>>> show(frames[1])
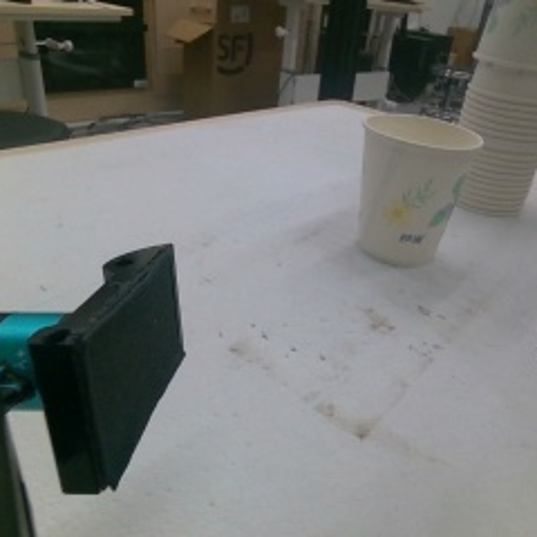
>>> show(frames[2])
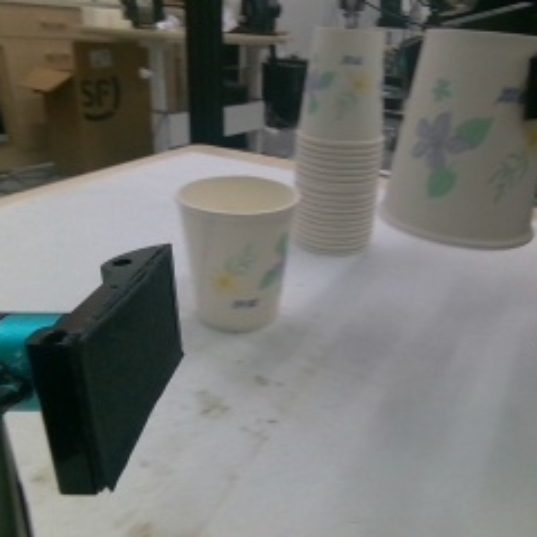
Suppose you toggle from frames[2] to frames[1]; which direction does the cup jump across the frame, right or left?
Right.
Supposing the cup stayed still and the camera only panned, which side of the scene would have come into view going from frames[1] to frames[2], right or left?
Right.
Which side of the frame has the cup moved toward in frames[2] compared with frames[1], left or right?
Left.
